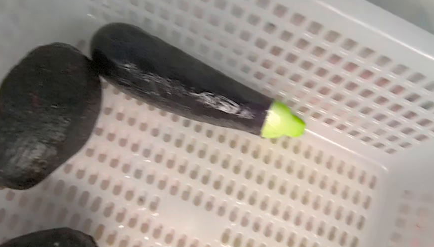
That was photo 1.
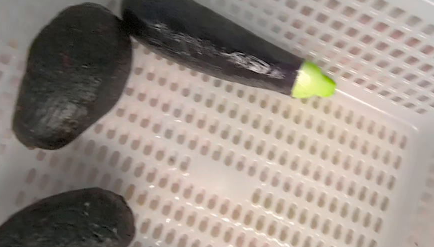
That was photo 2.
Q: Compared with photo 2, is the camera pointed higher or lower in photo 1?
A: higher
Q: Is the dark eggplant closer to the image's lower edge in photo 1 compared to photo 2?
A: yes
